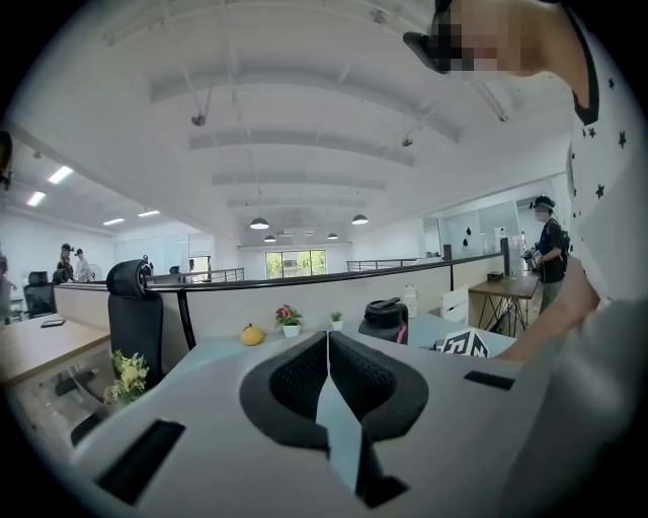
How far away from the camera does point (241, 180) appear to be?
12.248 ft

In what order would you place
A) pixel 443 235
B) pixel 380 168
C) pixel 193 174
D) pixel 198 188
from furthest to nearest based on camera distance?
1. pixel 443 235
2. pixel 380 168
3. pixel 198 188
4. pixel 193 174

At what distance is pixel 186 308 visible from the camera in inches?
22.90

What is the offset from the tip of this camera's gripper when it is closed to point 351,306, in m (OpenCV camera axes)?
(0.142, 0.215, 0.674)

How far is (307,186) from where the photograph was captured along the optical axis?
180.58 inches

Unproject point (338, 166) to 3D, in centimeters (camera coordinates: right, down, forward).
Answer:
(41.8, -251.2, 390.2)

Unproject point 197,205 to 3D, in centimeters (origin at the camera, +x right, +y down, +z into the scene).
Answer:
(-338.4, -135.2, 331.6)

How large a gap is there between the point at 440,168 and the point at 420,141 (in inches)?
34.53

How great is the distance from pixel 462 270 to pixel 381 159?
11.711 ft

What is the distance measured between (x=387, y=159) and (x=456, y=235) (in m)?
3.387

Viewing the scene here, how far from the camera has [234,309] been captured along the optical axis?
645 millimetres

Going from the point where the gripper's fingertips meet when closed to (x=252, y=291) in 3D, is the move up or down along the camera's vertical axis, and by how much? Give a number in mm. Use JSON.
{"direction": "down", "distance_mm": 116}

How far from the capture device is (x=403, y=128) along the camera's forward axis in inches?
97.03

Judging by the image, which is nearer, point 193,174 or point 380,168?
point 193,174

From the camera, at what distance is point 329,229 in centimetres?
688.8

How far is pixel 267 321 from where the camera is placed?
67.1 centimetres

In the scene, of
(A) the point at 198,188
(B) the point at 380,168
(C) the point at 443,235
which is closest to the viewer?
(A) the point at 198,188

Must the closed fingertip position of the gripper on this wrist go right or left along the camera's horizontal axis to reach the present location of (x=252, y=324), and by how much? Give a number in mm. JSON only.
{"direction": "left", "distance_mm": 346}

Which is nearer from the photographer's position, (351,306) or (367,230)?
(351,306)

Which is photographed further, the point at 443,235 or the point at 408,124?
the point at 443,235

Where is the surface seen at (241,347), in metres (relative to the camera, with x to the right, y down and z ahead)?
(-0.346, 0.387, 0.541)

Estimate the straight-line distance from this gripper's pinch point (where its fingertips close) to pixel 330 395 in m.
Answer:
0.366

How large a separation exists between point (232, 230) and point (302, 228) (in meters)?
2.971

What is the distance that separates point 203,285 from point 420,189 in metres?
4.996

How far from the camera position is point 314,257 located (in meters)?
6.671

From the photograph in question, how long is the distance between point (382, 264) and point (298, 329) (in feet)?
17.293

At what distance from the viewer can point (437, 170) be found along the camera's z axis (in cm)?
308.8
